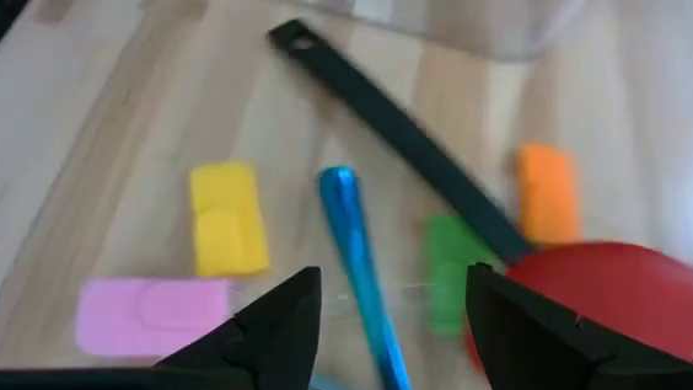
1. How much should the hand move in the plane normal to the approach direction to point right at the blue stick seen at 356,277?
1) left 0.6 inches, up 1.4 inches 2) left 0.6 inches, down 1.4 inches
2)
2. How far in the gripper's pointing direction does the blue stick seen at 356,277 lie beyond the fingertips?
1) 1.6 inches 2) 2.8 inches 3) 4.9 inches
2)
